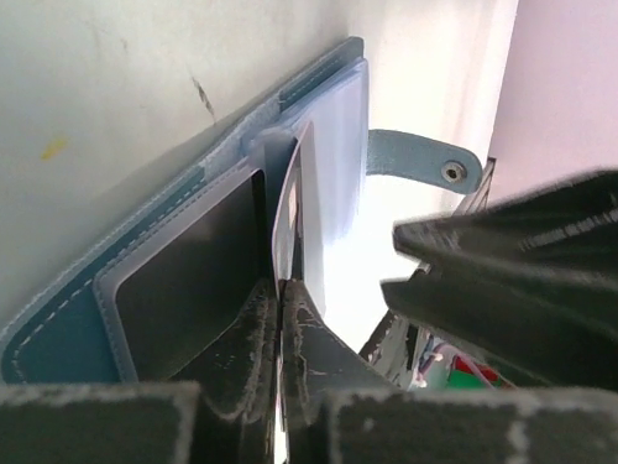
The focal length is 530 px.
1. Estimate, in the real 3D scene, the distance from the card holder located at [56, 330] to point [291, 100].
92 mm
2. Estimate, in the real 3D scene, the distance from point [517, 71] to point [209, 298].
684 mm
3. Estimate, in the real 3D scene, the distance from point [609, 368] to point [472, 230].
59 mm
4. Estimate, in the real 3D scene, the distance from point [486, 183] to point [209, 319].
668 mm
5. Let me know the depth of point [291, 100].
155 mm
